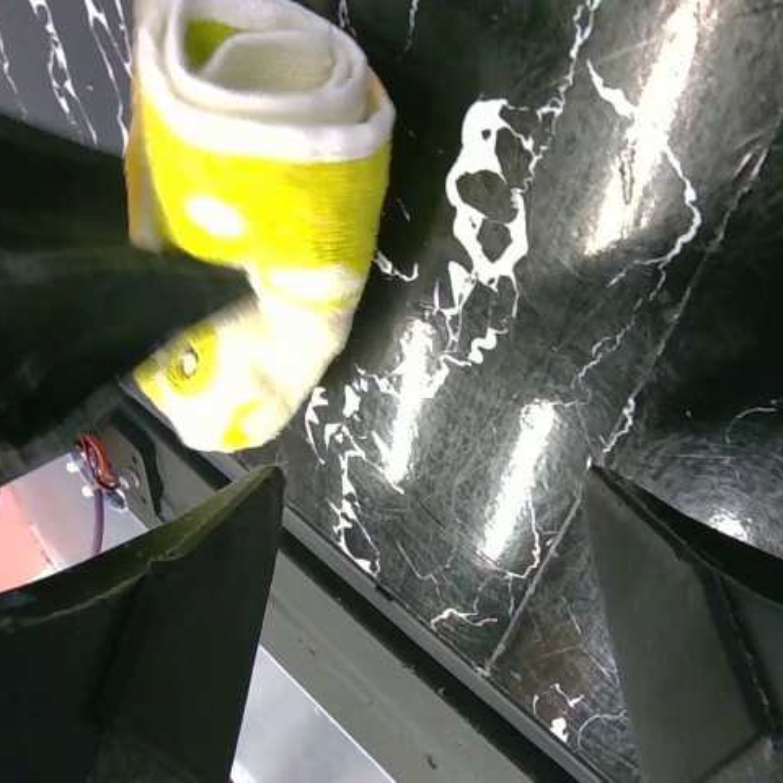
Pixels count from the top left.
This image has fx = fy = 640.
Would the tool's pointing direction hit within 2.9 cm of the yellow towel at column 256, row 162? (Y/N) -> N.
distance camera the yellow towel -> About 13.2 cm from the camera.
